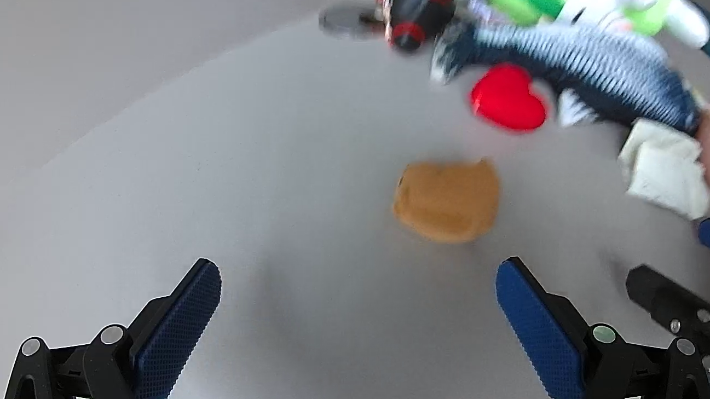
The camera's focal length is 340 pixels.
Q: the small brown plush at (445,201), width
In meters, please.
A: 0.048 meters
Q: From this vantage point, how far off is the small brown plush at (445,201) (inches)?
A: 5.5 inches
